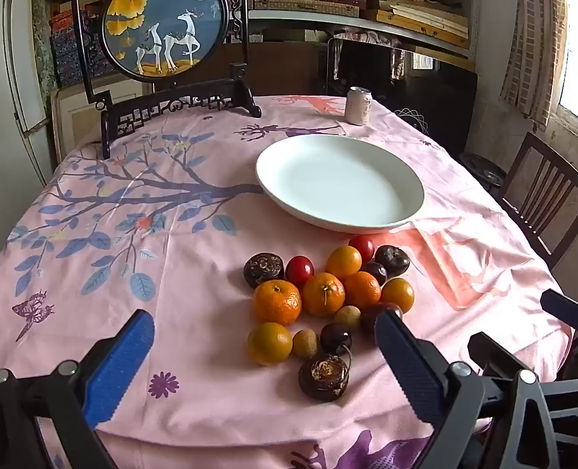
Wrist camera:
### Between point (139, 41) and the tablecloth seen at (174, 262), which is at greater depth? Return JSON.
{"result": "point (139, 41)"}

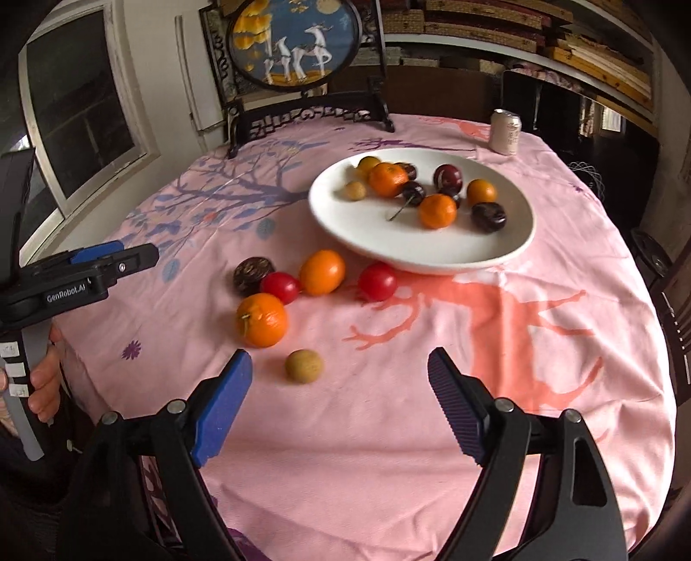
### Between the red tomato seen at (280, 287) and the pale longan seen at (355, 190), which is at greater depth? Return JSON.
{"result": "pale longan"}

